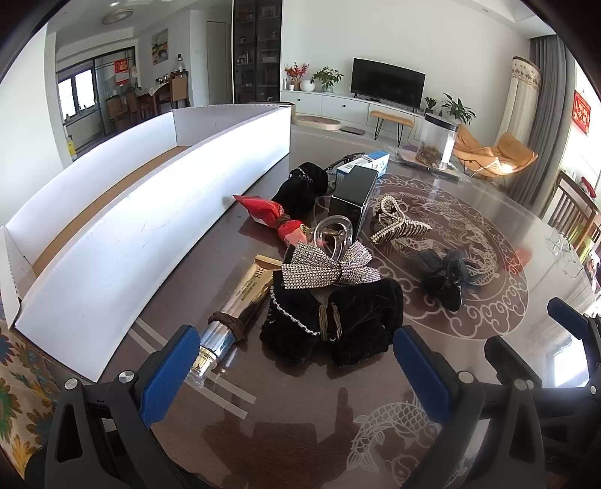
Input: Work out which of pixel x=173, y=383 and pixel x=370, y=406 is closer to the camera.
Output: pixel x=173, y=383
Input: Can you see whether pixel x=259, y=80 or the white box at x=150, y=233 is farther from the camera?
Output: pixel x=259, y=80
Input: Find the real distance, not the image one, between pixel x=243, y=365 and the white box at x=150, y=233. Give it in millimeters. Number only.
Output: 135
Input: Distance of pixel x=243, y=365 from the lens, in millimeters? Number only.
Output: 159
Input: Find the distance between pixel x=259, y=80 and pixel x=272, y=235. Give it in millimeters. Number only.
Output: 3504
Input: How much is the distance from pixel x=397, y=290 to pixel x=173, y=383, in millimeters? Number only.
Output: 149
Input: At what distance from the camera does pixel x=397, y=290 appear, in millimeters? Number only.
Output: 153
